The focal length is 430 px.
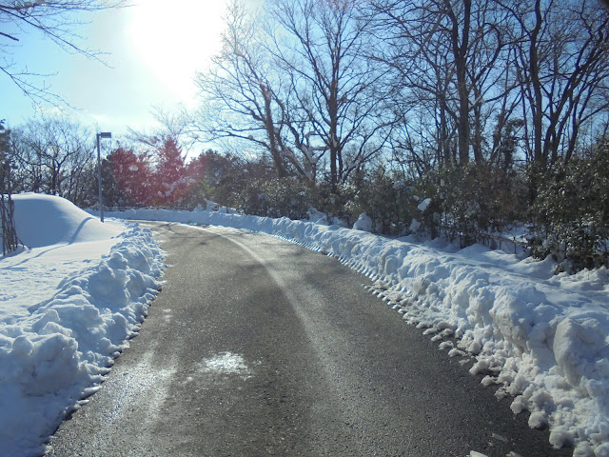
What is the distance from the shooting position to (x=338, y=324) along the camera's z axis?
5.59m

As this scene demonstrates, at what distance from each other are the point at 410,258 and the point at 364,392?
4665 millimetres

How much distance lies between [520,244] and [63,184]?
5248 centimetres

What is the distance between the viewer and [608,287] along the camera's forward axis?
240 inches

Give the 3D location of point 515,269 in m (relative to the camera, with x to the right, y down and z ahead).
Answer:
(3.87, 0.76, 7.91)

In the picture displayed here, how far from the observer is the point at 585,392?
10.7ft

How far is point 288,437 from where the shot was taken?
3.07 m

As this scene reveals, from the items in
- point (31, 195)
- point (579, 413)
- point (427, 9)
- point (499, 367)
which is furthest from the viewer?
point (31, 195)

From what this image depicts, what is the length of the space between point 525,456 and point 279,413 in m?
1.74

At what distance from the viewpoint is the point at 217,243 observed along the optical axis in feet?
47.8

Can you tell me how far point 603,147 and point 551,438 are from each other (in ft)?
18.0

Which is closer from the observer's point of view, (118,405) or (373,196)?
(118,405)

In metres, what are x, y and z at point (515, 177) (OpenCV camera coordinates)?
(5.24, -1.27, 10.71)

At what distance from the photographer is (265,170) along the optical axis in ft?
121

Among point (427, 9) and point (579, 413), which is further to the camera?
point (427, 9)

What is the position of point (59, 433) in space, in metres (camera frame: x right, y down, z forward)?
(-1.78, 1.49, 3.13)

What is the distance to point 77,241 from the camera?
12492 millimetres

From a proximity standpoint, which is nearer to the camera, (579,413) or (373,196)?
(579,413)

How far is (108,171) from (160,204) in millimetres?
7017

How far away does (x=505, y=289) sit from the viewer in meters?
4.86

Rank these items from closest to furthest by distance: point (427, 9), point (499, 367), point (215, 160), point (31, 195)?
point (499, 367) < point (427, 9) < point (31, 195) < point (215, 160)

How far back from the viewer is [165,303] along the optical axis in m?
6.77

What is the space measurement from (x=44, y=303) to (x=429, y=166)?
25.7 metres
